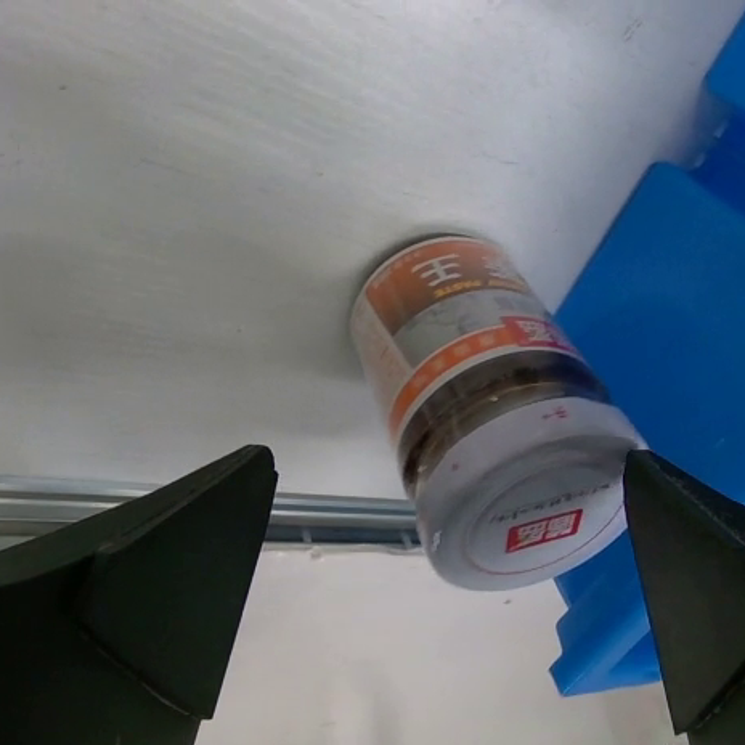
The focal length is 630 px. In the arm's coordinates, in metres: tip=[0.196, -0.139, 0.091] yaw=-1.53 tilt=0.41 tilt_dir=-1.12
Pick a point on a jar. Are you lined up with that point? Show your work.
Jar: at (488, 435)
Going straight down, the gripper lands at: (445, 462)
Gap right in the image ≈ 0.009 m
Gap up in the image ≈ 0.010 m
Image right, in the arm's axes = (cos(yaw), sin(yaw)) = (cos(-1.53), sin(-1.53)) = (0.041, -0.999)
Image up, in the arm's axes = (-sin(yaw), cos(yaw)) = (0.999, 0.041)
Move = gap right × image right + gap up × image up = 0.009 × (0.041, -0.999) + 0.010 × (0.999, 0.041) = (0.010, -0.009) m
New position = tip + move = (0.196, -0.139) + (0.010, -0.009) = (0.206, -0.148) m
Length of the move = √(0.010² + (-0.009)²) = 0.013 m
Lined up (within 0.02 m)? 0.013 < 0.02, so yes
